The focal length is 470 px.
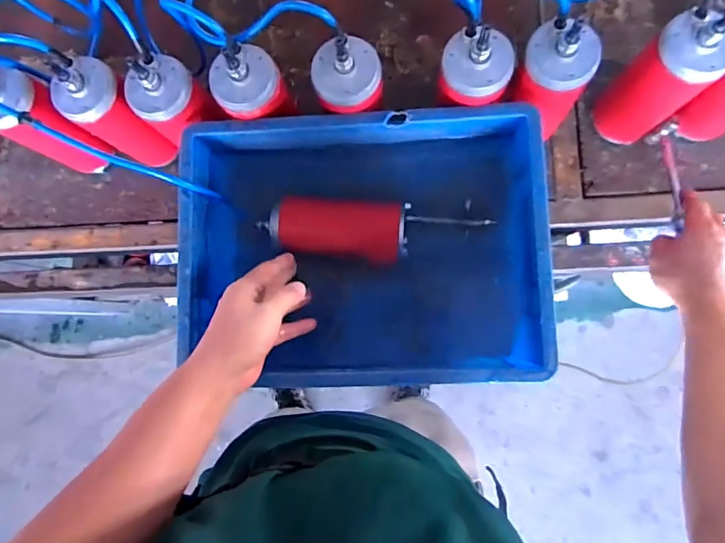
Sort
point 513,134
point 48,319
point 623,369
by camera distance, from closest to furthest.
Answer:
point 513,134
point 623,369
point 48,319

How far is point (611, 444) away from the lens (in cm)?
129.1

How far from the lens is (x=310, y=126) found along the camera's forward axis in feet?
1.701

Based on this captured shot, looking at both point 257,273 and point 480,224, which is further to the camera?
point 480,224

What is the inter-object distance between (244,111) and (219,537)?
0.412 meters

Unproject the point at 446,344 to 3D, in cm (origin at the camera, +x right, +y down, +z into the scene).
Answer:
(11.1, 9.6, 61.9)

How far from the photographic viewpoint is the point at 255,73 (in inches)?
20.03

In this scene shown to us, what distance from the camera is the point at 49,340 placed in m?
1.559

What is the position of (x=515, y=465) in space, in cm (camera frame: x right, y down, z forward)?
(44.4, 56.2, 136.3)

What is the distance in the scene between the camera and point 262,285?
1.611 feet

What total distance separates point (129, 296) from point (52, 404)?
1.670 feet

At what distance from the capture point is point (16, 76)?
53.3 cm

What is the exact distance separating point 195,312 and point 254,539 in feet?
0.940

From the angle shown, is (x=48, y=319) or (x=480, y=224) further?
(x=48, y=319)

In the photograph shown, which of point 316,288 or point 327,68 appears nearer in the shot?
point 327,68

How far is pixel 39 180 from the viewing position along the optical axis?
71.8cm

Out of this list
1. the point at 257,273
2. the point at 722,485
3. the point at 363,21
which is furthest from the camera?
the point at 363,21

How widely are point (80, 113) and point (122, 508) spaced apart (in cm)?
42.4

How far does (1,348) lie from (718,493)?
1.912 m

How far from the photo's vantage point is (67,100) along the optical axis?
52.6 centimetres

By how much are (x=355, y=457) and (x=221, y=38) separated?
0.439 meters

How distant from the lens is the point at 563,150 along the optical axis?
643mm

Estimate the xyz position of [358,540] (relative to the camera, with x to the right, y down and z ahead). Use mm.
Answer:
(-3, 174, 304)
